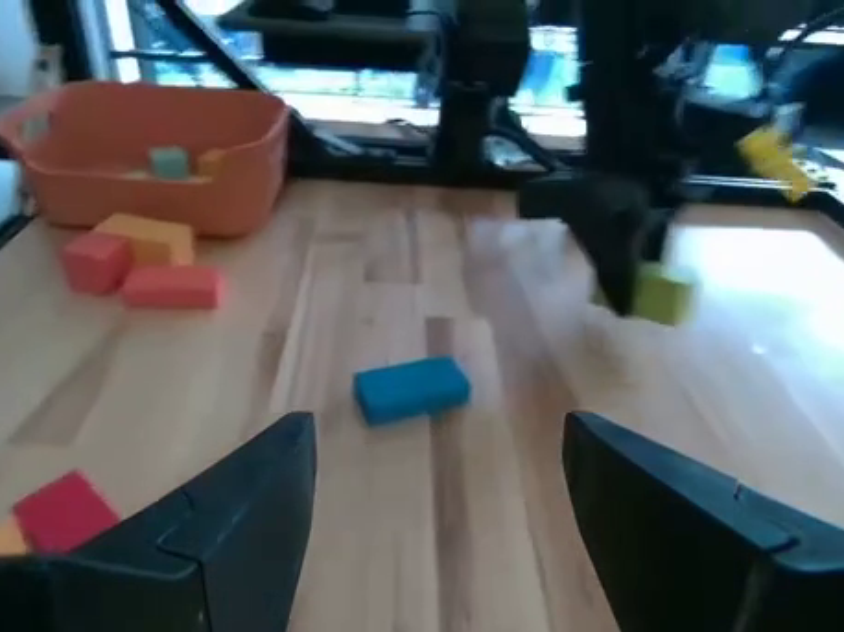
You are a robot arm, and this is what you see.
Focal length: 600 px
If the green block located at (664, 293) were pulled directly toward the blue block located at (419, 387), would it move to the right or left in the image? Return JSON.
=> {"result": "left"}
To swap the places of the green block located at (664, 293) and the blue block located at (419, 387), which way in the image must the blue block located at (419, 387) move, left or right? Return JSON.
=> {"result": "right"}
